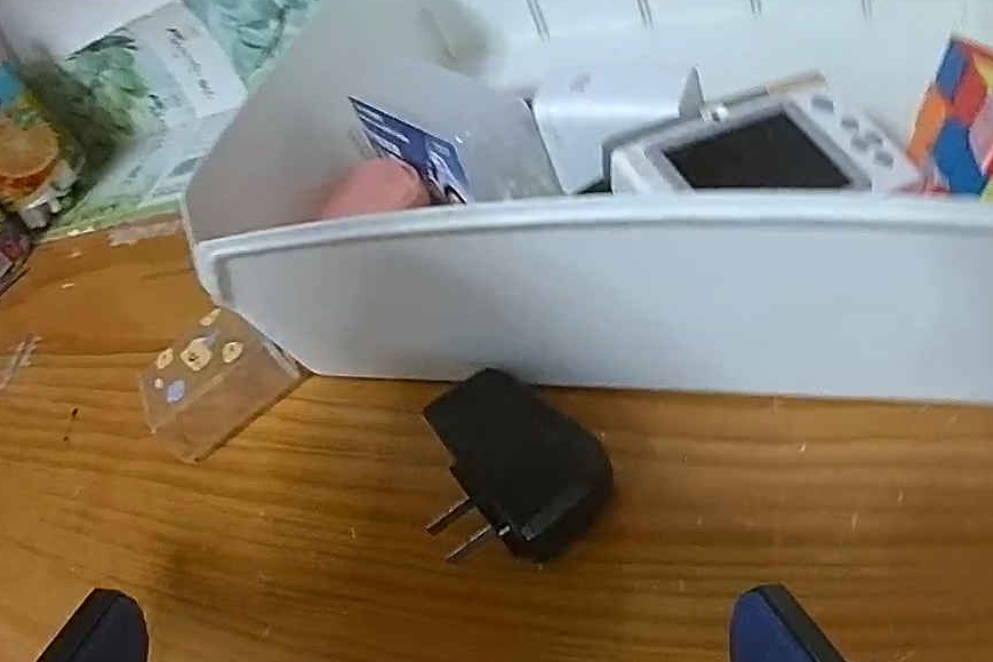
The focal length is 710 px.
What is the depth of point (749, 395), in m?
0.20
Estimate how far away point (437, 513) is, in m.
0.23
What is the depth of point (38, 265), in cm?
48.6
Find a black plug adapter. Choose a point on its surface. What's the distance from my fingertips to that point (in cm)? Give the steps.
Where the fingertips would meet: pixel (448, 585), depth ≈ 12.9 cm
Black plug adapter: pixel (529, 467), depth ≈ 19.3 cm
Forward = object depth - fingertip depth = 19.3 - 12.9 = 6.4 cm
Right of the fingertips ≈ 2.3 cm
Down from the fingertips ≈ -1.5 cm
Distance = √(forward² + right² + down²) = √(6.4² + 2.3² + (-1.5)²) = 7.0 cm
